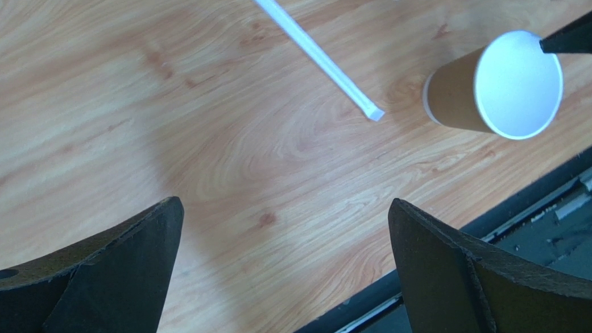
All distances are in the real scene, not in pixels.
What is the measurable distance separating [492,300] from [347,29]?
322 mm

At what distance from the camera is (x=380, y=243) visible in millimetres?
387

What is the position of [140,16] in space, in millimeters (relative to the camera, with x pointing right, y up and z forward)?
(-131, 126, 304)

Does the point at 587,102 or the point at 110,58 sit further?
the point at 587,102

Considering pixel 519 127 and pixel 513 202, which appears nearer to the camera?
pixel 519 127

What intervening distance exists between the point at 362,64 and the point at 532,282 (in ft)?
1.040

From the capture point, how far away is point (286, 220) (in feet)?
1.167

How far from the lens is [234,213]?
0.341 metres

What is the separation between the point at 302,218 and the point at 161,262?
0.242m

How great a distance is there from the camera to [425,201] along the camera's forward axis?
1.302 ft

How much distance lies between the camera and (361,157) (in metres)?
0.372

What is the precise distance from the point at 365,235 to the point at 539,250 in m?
0.228

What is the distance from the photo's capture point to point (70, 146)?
0.978ft

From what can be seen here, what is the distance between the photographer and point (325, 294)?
374 mm

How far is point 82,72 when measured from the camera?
296 millimetres

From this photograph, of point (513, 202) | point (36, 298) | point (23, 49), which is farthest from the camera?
point (513, 202)

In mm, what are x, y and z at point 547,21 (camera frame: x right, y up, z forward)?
(288, 165, 423)

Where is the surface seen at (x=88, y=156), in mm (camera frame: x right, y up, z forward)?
(-173, 9, 303)

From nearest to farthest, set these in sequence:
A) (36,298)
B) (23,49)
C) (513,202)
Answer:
(36,298)
(23,49)
(513,202)

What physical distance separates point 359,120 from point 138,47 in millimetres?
212

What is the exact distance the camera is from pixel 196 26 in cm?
31.8

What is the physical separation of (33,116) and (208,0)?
17.3 cm

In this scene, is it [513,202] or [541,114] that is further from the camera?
[513,202]
